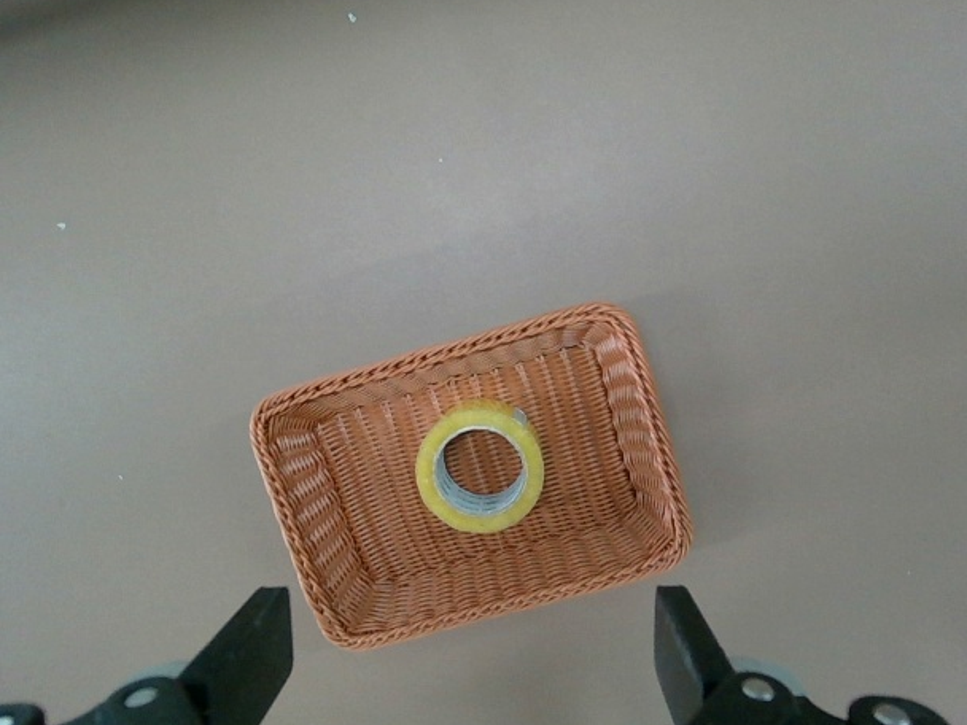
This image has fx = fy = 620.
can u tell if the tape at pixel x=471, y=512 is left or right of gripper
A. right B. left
B
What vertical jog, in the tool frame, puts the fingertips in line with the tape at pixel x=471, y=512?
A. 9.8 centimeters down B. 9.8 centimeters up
A
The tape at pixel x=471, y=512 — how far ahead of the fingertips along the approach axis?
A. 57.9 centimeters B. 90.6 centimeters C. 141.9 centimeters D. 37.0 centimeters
D
